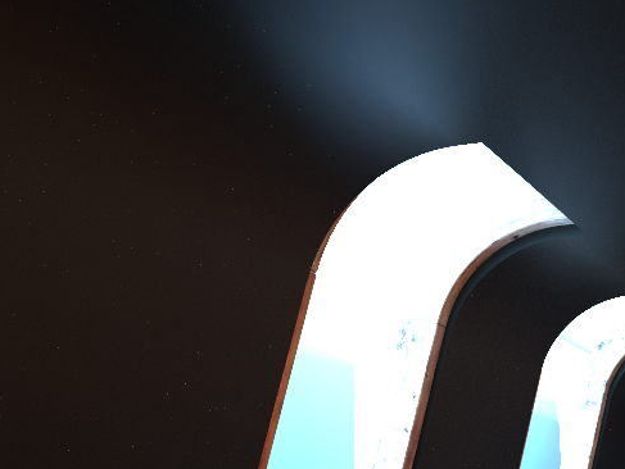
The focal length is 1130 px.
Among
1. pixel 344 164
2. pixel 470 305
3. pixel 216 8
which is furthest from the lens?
pixel 470 305

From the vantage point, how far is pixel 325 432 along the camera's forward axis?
6.86 metres

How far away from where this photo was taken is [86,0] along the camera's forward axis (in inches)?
102

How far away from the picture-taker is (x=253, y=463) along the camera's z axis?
3975mm

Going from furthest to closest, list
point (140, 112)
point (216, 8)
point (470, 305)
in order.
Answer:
point (470, 305), point (140, 112), point (216, 8)

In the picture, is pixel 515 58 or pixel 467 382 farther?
pixel 467 382

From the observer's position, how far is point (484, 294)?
18.1 ft

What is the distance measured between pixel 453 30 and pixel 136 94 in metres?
0.85

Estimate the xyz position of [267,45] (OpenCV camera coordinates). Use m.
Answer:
(-0.12, -0.51, 3.03)

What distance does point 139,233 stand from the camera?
125 inches

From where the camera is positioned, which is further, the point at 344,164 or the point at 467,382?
the point at 467,382

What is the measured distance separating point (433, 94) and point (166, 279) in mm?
983

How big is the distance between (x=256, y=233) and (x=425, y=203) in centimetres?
318

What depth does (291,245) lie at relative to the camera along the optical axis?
12.9ft

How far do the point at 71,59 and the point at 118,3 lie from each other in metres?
0.19

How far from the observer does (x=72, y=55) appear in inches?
106

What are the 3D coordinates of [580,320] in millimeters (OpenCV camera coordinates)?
(2483, 793, 10880)

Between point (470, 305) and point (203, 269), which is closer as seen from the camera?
point (203, 269)

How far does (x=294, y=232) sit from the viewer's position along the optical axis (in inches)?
154

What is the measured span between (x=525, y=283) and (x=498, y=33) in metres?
2.93

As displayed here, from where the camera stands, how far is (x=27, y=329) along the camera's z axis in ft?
9.31

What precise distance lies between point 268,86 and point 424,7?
23.0 inches

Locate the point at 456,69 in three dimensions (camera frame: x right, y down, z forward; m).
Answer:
(0.41, -0.47, 3.25)
